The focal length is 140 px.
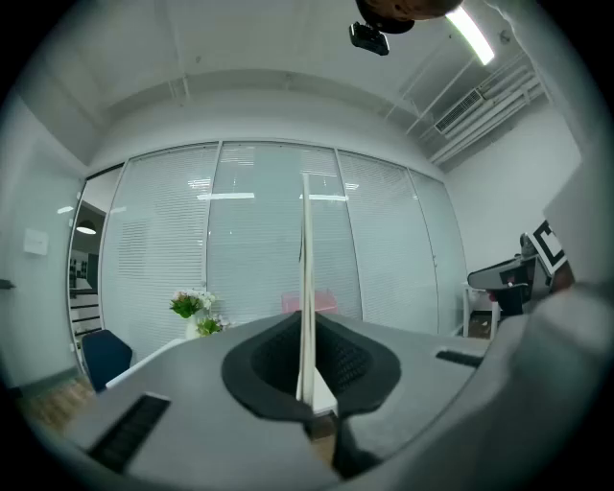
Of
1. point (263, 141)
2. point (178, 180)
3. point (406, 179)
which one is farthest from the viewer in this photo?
point (406, 179)

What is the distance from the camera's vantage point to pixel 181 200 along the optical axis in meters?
0.87

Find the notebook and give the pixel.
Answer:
[305,289]

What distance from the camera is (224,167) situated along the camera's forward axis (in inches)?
39.88

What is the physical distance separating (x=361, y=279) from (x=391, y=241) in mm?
520

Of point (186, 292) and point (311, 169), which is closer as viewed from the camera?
point (186, 292)

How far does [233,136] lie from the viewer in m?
1.10

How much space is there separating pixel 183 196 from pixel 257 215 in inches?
24.63

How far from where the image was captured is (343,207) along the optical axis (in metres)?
1.19

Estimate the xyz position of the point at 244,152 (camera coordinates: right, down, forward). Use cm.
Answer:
(-55.0, -79.9, 108.6)

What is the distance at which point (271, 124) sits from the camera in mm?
1232

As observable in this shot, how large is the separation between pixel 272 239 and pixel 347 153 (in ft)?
4.02

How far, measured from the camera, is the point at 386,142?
165.3 cm

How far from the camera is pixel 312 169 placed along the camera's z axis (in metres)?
1.21

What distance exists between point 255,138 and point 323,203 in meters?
0.90

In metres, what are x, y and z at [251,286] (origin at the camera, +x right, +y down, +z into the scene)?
(-0.357, 0.275, 0.884)

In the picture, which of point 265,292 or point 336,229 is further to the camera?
point 336,229

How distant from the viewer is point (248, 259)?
916mm
